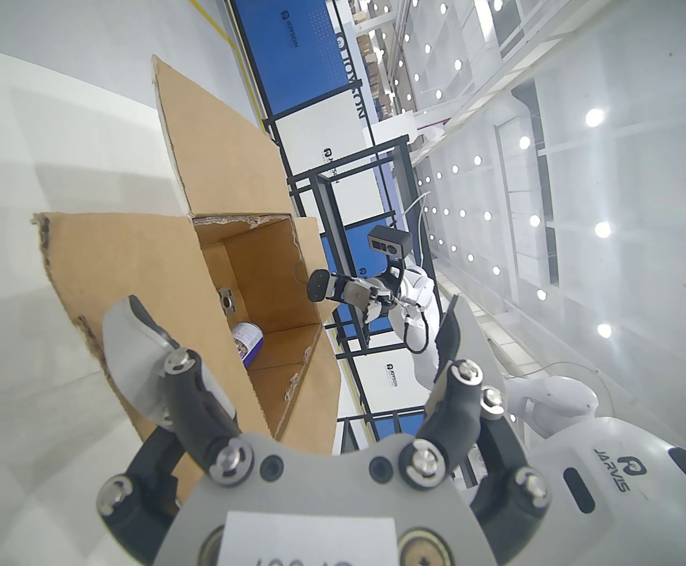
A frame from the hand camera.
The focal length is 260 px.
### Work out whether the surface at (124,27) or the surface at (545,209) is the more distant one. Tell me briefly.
Farther: the surface at (545,209)

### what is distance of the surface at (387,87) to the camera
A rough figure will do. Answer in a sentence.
The depth is 4648 mm.

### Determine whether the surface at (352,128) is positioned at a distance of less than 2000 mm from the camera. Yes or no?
No

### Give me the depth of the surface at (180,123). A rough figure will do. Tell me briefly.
Estimated at 200 mm.

